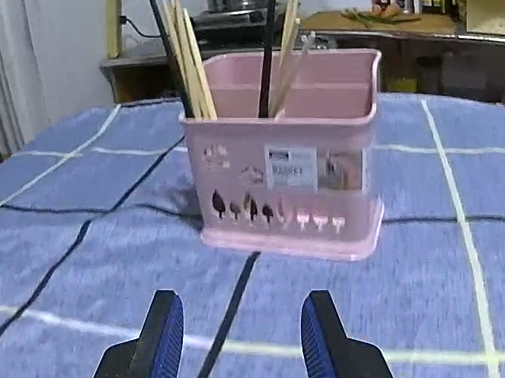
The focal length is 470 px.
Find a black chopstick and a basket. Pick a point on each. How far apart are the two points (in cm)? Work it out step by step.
Black chopstick: at (264, 94), depth: about 34.3 cm
Basket: at (286, 183), depth: about 34.4 cm
Difference in the image plane: about 6.8 cm
Depth difference = 34.4 - 34.3 = 0.1 cm
Distance = sqrt(difference in the image plane^2 + depth difference^2) = sqrt(6.8^2 + 0.1^2) = 6.8 cm
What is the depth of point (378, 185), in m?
0.443
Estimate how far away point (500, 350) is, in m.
0.238
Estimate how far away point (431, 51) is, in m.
1.431
